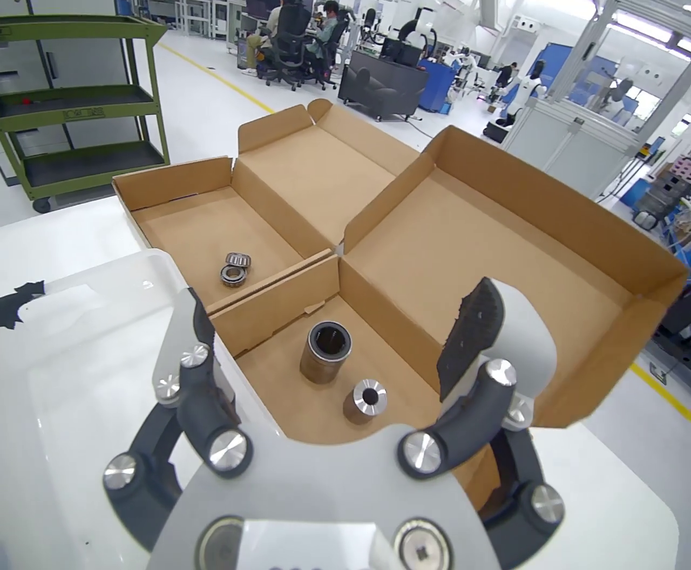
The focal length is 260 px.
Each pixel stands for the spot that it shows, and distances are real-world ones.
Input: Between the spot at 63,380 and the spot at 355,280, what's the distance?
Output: 36.4 cm
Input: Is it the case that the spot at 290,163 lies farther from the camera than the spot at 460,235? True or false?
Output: true
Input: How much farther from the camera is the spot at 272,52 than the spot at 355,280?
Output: 273.4 cm
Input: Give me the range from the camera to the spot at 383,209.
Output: 37.0 cm
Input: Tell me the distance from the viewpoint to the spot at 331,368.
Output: 29.0 cm
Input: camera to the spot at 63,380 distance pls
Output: 26.7 cm
